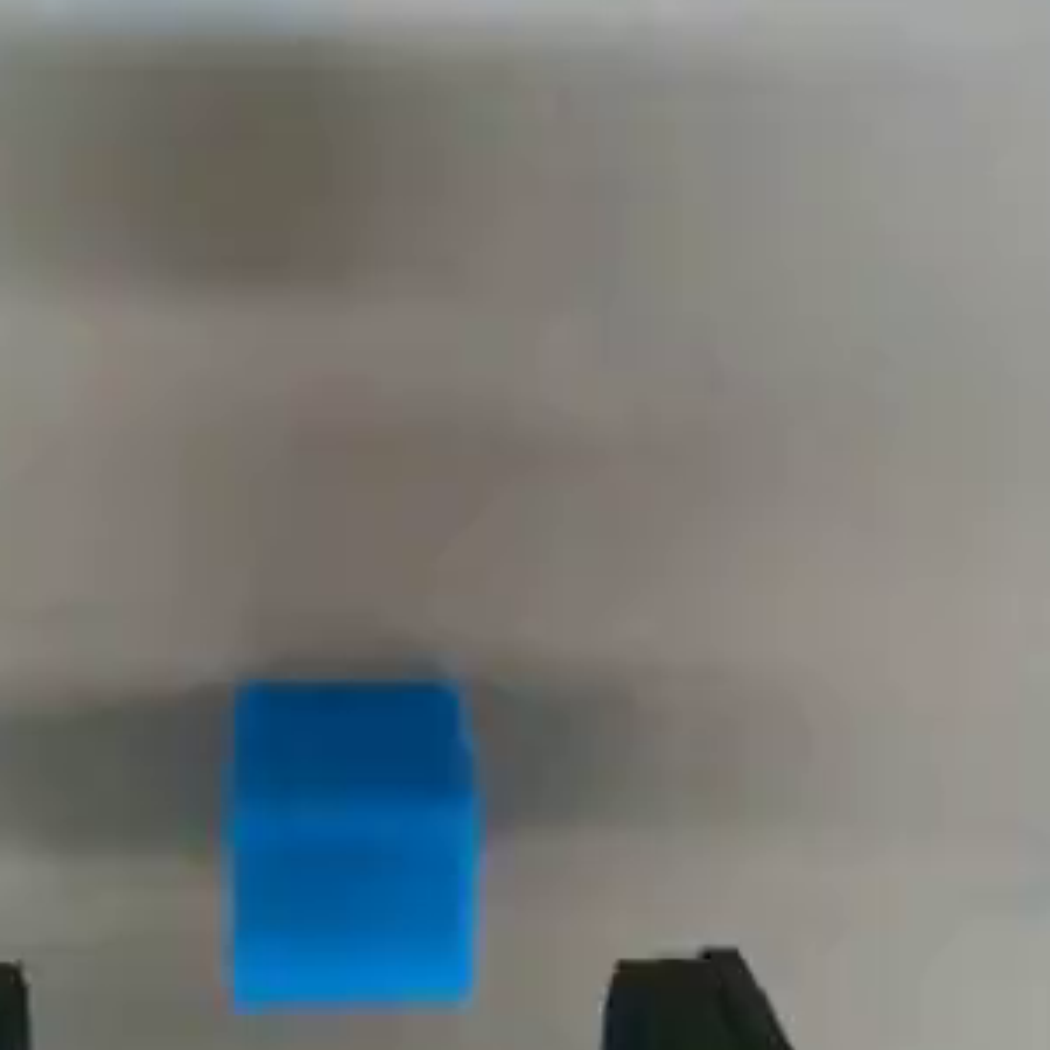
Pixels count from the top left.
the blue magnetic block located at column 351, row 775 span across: 3.5 cm
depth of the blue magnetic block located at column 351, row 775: 19.8 cm
